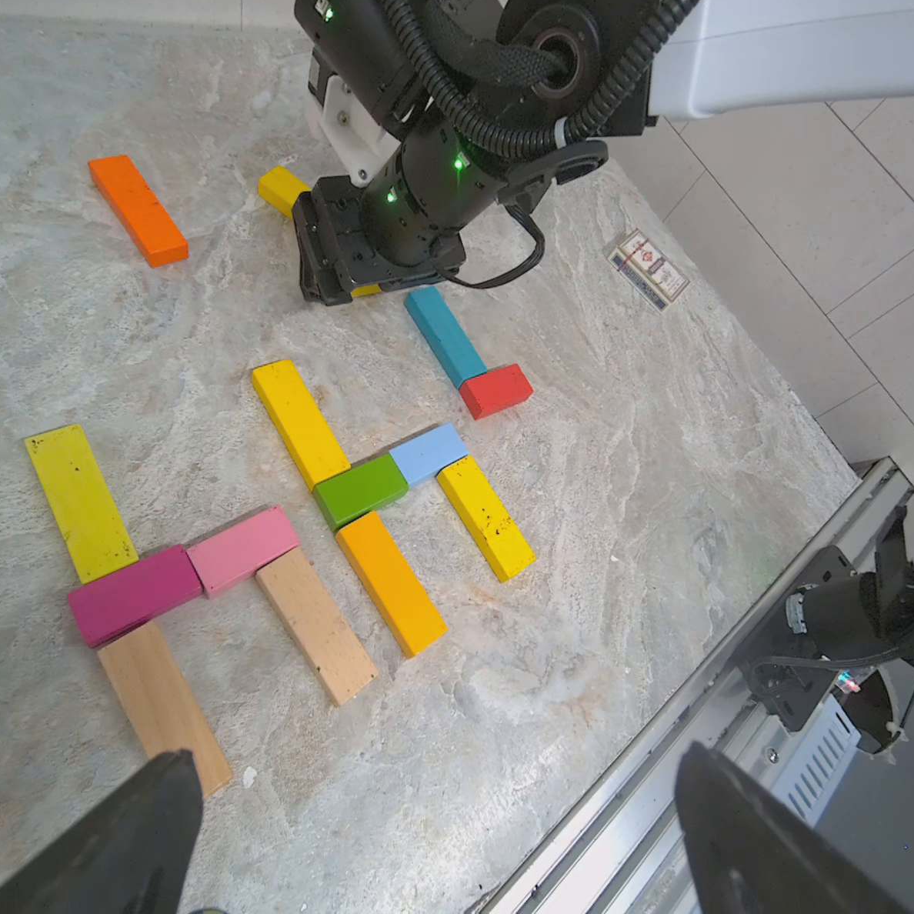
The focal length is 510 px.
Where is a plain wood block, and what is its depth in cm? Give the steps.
Pixel: (295, 592)
Edges: (275, 560), (358, 691)
Span in the image = sqrt((358 - 275)**2 + (691 - 560)**2) = 155 px
True span ~ 8.7 cm
Depth = focal length * true span / span in the image = 510 * 8.7 / 155 = 28.6 cm
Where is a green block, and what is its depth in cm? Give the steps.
Pixel: (372, 485)
Edges: (321, 510), (399, 470)
Span in the image = sqrt((399 - 321)**2 + (510 - 470)**2) = 88 px
True span ~ 6.1 cm
Depth = focal length * true span / span in the image = 510 * 6.1 / 88 = 35.4 cm
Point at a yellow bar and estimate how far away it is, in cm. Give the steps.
Pixel: (100, 546)
Edges: (50, 431), (112, 573)
Span in the image = sqrt((112 - 50)**2 + (573 - 431)**2) = 155 px
True span ~ 8.6 cm
Depth = focal length * true span / span in the image = 510 * 8.6 / 155 = 28.3 cm
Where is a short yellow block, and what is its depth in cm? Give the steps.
Pixel: (490, 524)
Edges: (453, 464), (520, 572)
Span in the image = sqrt((520 - 453)**2 + (572 - 464)**2) = 127 px
True span ~ 8.8 cm
Depth = focal length * true span / span in the image = 510 * 8.8 / 127 = 35.3 cm
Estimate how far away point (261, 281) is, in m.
0.40
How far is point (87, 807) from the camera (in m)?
0.24
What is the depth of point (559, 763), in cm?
33.6
